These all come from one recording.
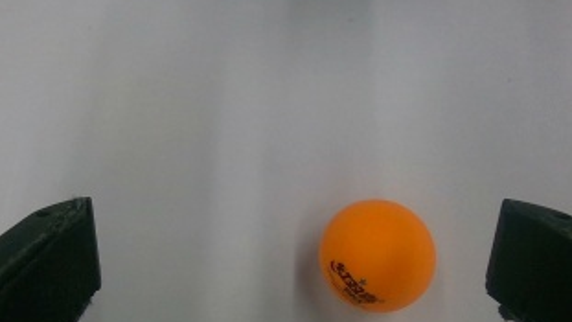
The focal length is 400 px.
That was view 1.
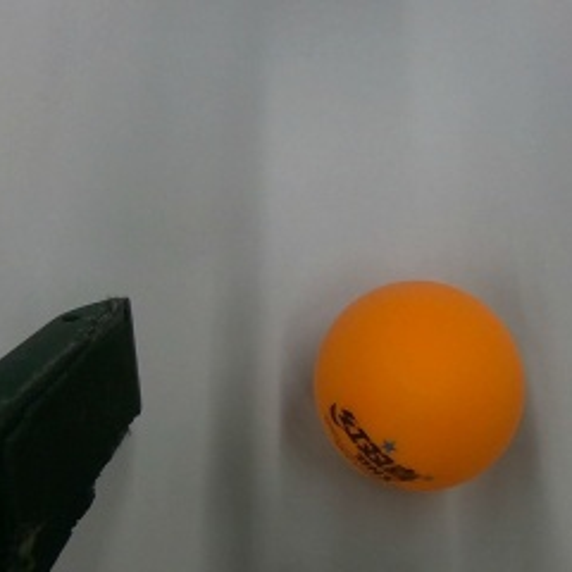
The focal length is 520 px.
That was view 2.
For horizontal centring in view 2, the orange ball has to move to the left.
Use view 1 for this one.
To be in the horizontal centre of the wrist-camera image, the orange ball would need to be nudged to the left.
